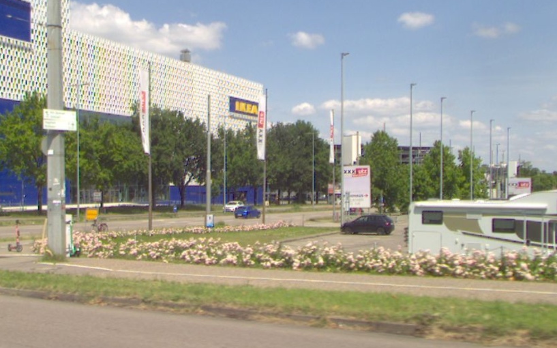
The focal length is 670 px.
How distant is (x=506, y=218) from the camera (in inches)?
972

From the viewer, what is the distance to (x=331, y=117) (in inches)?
2766

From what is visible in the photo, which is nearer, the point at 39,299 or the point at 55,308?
the point at 55,308

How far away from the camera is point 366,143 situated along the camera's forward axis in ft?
266

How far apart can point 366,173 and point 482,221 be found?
46299mm

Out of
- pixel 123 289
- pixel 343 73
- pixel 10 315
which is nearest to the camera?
pixel 10 315

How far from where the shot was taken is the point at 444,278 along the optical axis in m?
13.0

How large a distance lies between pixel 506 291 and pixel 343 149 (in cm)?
4264

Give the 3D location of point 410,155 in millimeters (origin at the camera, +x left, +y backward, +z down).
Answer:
(-13295, -70595, -1741)

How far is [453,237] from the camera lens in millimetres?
25608

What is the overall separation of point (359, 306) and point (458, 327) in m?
1.44

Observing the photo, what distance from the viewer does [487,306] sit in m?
8.77

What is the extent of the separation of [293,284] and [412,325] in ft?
12.6

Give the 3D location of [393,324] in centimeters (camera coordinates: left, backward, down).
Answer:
(-137, -819, 174)

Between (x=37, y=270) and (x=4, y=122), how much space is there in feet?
222

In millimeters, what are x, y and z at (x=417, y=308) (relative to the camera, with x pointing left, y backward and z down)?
(-1737, -8700, 1653)

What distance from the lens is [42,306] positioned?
9.95 m

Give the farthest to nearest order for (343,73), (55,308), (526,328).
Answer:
(343,73)
(55,308)
(526,328)

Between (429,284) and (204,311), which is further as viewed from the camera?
(429,284)

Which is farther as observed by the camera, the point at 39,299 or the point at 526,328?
the point at 39,299

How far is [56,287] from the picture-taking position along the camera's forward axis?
36.5 feet

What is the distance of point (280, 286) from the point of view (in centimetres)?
1099

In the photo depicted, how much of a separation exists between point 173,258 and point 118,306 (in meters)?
6.99
